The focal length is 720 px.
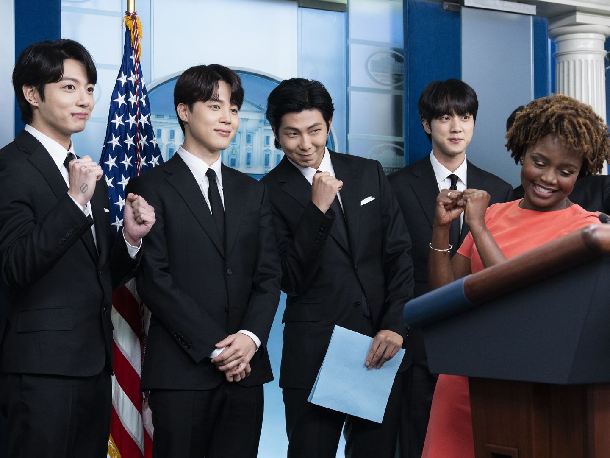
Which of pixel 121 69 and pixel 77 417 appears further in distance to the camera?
pixel 121 69

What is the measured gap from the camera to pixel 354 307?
8.80ft

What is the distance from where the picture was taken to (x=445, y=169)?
3.20m

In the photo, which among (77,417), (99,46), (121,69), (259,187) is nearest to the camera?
(77,417)

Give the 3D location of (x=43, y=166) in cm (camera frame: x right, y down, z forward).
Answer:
(-82, -19, 228)

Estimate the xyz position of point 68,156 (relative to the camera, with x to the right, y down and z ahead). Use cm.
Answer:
(-78, -24, 239)

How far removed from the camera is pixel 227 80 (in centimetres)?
271

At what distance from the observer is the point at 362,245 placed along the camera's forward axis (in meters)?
2.75

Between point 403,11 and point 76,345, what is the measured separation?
3065 mm

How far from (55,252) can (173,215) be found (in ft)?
1.58

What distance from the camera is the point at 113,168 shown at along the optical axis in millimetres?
3158

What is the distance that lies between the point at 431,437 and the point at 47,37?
2.58m

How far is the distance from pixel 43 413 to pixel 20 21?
189 centimetres

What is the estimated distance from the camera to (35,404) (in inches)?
84.1

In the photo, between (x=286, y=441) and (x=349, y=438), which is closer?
(x=349, y=438)

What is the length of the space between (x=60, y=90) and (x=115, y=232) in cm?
77

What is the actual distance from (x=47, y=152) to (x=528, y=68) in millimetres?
3251

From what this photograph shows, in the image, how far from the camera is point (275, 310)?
2.53 metres

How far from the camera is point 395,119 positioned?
4.45m

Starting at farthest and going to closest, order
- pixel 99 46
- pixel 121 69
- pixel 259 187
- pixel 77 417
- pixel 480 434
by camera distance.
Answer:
pixel 99 46, pixel 121 69, pixel 259 187, pixel 77 417, pixel 480 434

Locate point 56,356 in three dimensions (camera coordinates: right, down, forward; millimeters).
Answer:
(-737, 376, 2152)

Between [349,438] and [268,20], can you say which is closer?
[349,438]

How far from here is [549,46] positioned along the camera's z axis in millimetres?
4967
